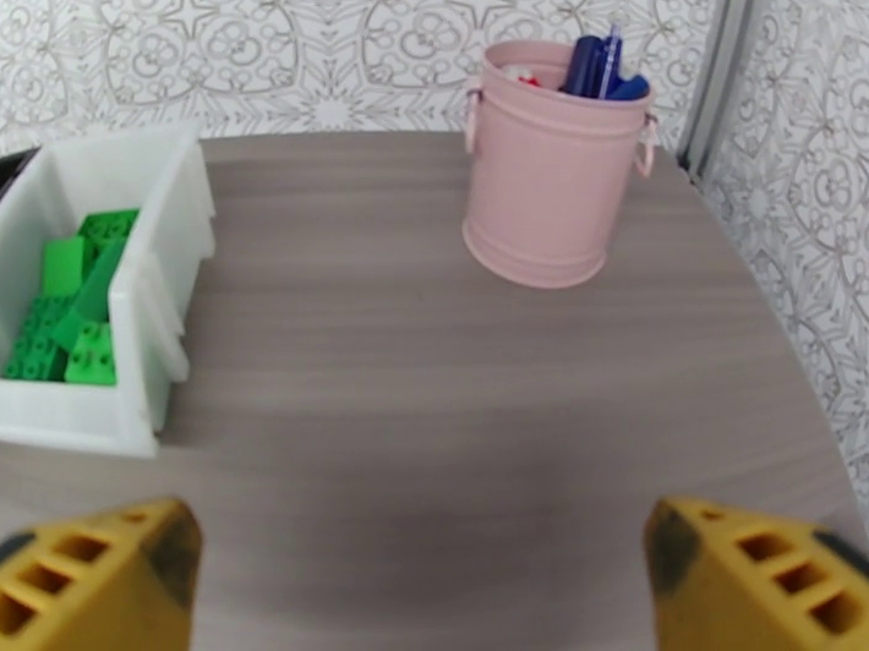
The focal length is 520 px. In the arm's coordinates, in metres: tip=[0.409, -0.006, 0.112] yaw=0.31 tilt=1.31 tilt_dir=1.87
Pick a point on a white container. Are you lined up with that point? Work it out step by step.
White container: at (146, 169)
Going straight down, the gripper lands at: (430, 618)
Error right in the picture ≈ -0.171 m
Error up in the picture ≈ 0.210 m
Picture right, in the arm's axes = (cos(yaw), sin(yaw)) = (cos(0.31), sin(0.31)) = (0.952, 0.305)
Picture up, in the arm's axes = (-sin(yaw), cos(yaw)) = (-0.305, 0.952)
Move = error right * picture right + error up * picture up = -0.171 * (0.952, 0.305) + 0.210 * (-0.305, 0.952) = (-0.227, 0.148) m
New position = tip + move = (0.409, -0.006) + (-0.227, 0.148) = (0.182, 0.142) m
Distance to move = sqrt((-0.227)^2 + 0.148^2) = 0.271 m
Lined up (within 0.02 m)? 0.271 >= 0.02, so no
